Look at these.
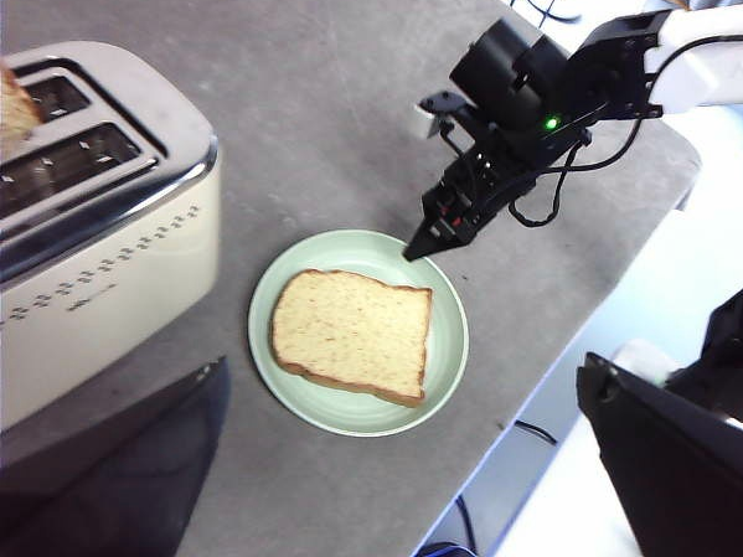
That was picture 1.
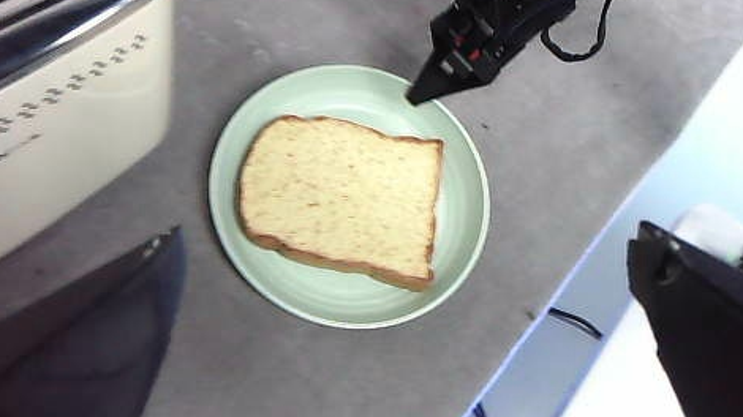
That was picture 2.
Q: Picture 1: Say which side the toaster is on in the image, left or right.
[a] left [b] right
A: a
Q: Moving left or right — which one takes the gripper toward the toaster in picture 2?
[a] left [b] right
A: a
